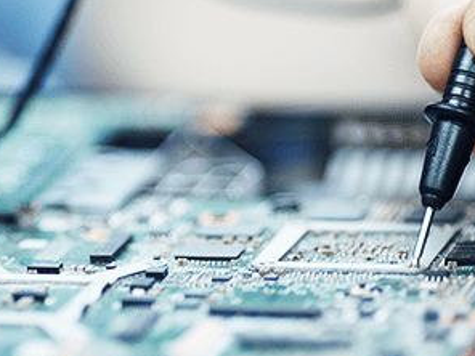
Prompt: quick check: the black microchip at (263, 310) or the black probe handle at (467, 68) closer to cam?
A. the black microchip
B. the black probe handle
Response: A.

